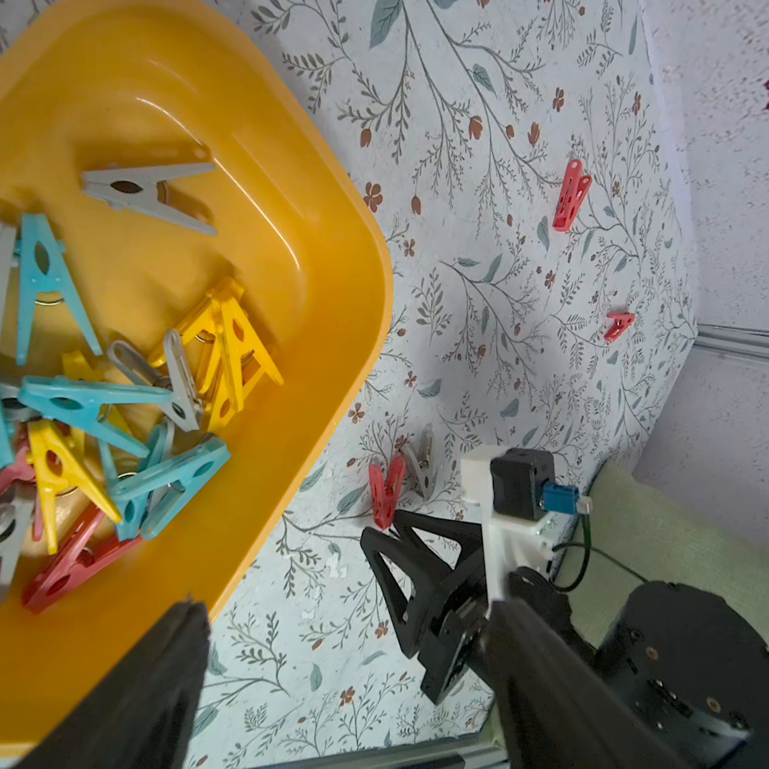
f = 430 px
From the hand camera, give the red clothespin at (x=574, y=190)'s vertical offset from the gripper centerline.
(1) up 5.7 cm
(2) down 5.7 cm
1
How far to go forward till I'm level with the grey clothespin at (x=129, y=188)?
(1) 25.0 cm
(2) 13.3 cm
2
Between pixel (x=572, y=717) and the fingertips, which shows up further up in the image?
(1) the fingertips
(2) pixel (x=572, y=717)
1
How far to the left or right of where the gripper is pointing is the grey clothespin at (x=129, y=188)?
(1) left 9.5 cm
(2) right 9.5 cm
1
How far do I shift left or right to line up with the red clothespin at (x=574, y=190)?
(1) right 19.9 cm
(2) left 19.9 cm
1
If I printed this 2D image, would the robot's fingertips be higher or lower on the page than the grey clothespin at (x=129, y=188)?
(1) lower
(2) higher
1
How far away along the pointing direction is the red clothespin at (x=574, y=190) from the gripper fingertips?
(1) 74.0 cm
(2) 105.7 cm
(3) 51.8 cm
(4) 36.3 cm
4
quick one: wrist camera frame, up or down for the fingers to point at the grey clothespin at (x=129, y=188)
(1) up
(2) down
1
